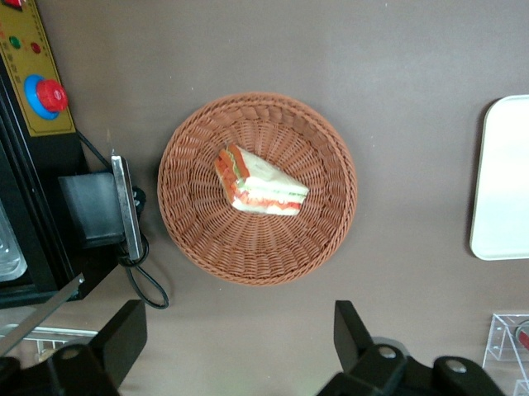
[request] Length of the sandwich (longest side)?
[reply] 150 millimeters
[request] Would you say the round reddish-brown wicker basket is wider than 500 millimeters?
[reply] no
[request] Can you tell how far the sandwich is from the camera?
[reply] 401 millimeters
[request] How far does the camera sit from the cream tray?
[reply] 512 millimeters
